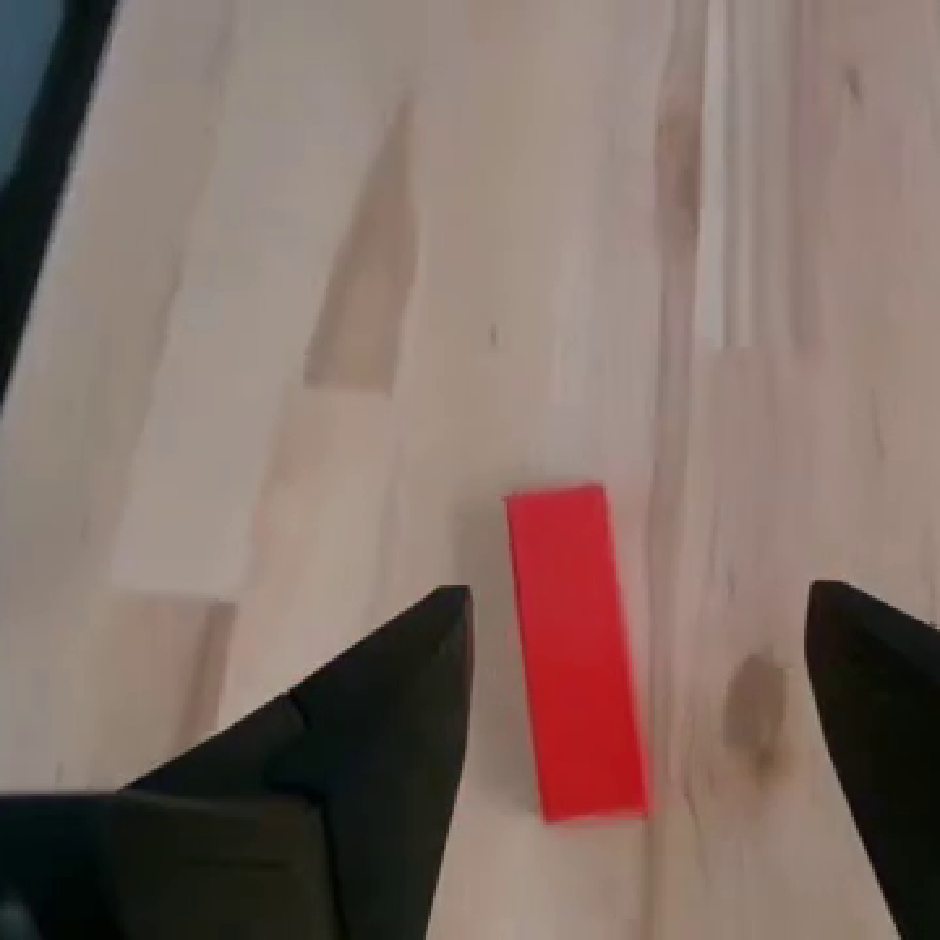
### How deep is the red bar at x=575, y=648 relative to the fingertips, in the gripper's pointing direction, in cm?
~10.4cm

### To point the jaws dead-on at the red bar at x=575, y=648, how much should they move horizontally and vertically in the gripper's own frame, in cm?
0.9cm left, 7.1cm down

